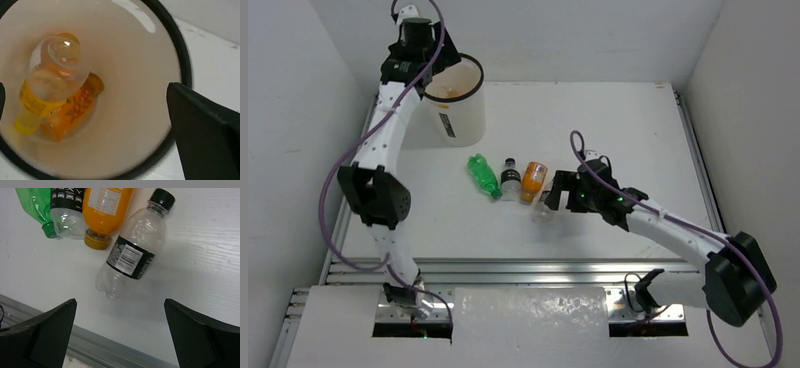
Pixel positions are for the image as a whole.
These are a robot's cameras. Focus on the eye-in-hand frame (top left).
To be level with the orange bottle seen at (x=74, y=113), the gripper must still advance 5.8 centimetres.
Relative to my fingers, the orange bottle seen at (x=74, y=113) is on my left.
